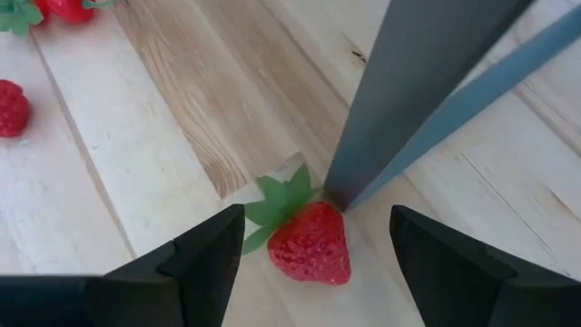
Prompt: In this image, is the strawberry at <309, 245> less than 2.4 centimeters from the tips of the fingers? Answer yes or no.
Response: Yes

